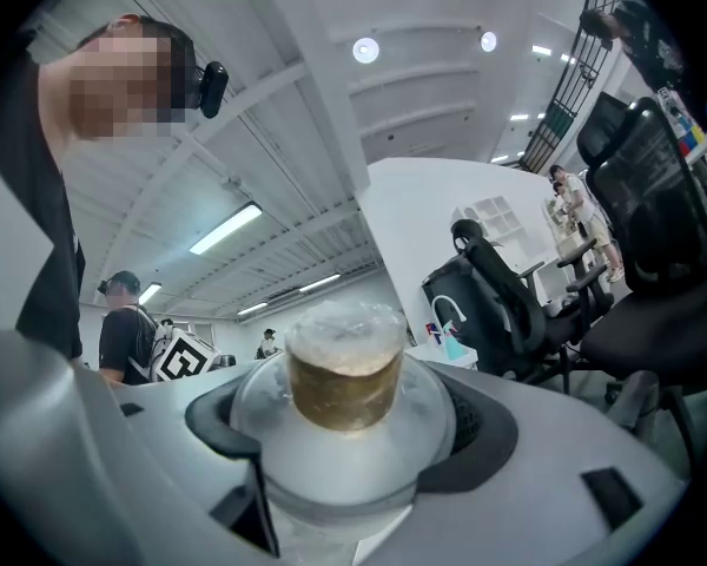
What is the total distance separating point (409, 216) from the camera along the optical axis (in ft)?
8.903

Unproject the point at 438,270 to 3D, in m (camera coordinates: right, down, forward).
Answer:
(0.666, -0.092, 1.323)

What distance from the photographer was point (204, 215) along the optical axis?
5.812ft

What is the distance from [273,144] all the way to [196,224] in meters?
1.535

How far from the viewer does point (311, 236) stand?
3205 millimetres

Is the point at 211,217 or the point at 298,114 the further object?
the point at 211,217

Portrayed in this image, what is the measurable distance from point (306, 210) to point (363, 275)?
3.334m

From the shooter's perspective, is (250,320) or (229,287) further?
(250,320)

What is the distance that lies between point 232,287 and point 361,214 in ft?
11.857

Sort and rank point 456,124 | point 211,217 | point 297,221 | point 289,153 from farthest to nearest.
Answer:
1. point 456,124
2. point 297,221
3. point 211,217
4. point 289,153

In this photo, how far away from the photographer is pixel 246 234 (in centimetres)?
249.8

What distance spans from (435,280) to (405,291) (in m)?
0.387

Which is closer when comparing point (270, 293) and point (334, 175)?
point (334, 175)

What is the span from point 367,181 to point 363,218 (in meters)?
1.096

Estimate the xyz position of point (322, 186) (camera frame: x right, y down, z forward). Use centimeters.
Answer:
(-41.4, -130.0, 219.8)

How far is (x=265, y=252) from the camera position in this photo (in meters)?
2.881

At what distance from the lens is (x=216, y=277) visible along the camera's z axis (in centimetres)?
309.7

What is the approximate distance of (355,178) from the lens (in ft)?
6.258

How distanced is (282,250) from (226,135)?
2.351m

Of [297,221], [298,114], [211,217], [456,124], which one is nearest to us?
[298,114]

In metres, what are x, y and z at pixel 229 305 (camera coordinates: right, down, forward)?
(-4.017, 0.783, 5.021)

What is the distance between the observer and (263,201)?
6.591 ft

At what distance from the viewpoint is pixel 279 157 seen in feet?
5.131
